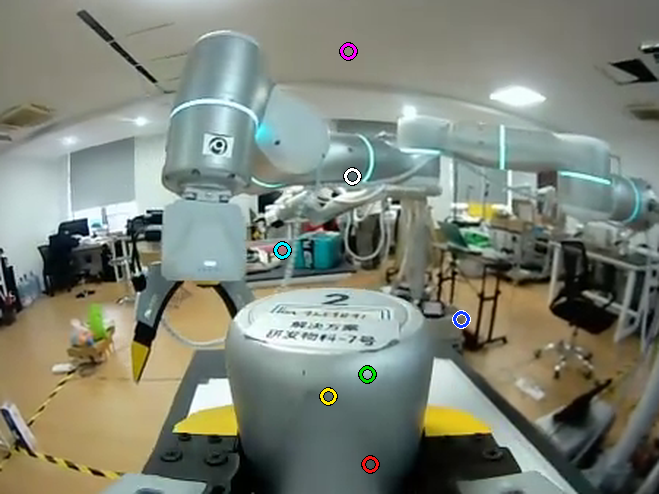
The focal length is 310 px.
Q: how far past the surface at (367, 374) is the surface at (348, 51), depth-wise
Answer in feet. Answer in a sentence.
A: The surface at (348, 51) sits 9 feet further back.
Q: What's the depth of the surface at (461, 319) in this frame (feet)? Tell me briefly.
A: Estimated at 7 feet.
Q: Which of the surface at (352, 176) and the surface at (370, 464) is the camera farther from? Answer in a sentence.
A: The surface at (352, 176) is farther.
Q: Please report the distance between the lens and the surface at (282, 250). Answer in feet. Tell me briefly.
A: Maybe 6 feet.
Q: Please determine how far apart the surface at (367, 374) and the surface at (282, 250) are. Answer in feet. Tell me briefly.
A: Just about 6 feet.
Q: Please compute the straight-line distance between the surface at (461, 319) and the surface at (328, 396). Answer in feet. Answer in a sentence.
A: The distance is about 7 feet.
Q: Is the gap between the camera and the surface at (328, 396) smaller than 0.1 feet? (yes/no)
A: No
